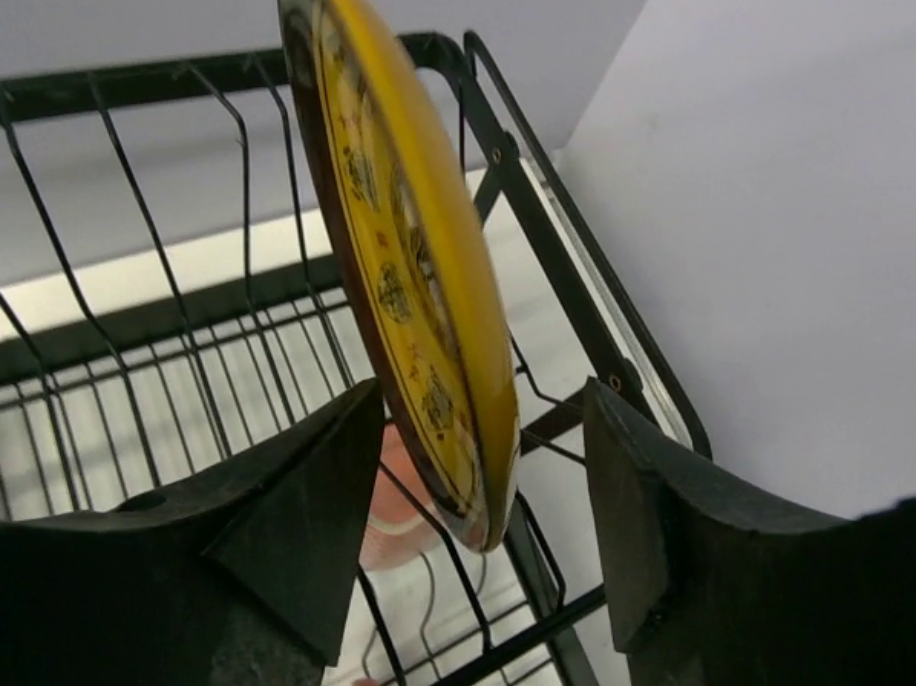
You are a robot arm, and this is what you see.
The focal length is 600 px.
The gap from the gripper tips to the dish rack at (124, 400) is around 31.3 cm.
